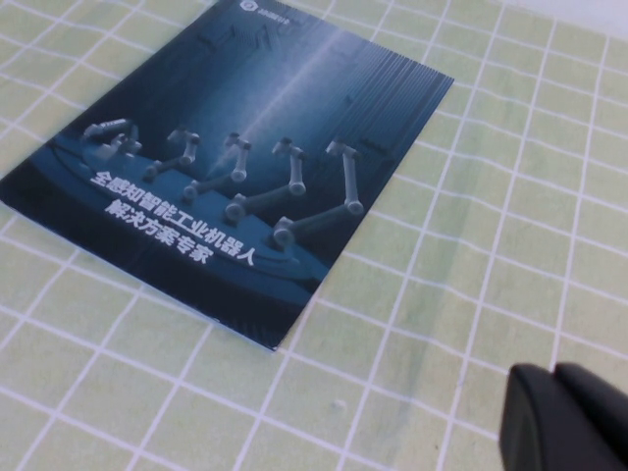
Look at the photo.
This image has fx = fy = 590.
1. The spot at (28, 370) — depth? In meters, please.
0.316 m
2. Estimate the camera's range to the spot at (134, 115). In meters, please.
0.430 m
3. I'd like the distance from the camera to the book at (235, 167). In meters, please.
0.412 m
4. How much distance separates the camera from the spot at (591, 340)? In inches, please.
14.3 in
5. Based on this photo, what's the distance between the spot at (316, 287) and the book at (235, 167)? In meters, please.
0.108 m
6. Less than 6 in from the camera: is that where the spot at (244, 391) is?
No
